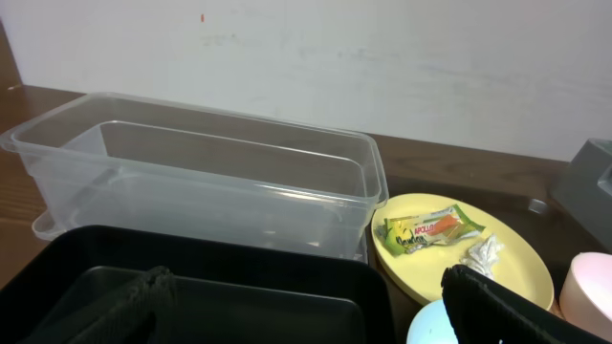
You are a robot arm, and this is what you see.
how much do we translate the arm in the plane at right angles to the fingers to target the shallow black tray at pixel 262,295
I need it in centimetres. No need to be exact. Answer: You'd go 4 cm to the left and 15 cm down.
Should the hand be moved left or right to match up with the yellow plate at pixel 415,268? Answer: Hmm, right.
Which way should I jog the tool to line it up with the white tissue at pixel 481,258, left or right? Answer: My answer: right.
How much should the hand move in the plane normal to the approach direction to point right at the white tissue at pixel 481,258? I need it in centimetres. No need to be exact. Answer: To line the gripper up with the white tissue at pixel 481,258 in its own frame, it should move 19 cm to the right and 16 cm down.
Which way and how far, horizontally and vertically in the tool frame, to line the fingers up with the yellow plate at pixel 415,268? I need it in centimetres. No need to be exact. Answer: To line the gripper up with the yellow plate at pixel 415,268 in its own frame, it should move 11 cm to the right and 16 cm down.
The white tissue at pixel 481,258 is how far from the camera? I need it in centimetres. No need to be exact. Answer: 34 cm, roughly.
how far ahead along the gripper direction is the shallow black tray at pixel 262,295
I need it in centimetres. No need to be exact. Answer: 13 cm along the approach axis.
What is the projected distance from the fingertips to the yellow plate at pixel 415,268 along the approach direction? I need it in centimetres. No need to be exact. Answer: About 18 cm.
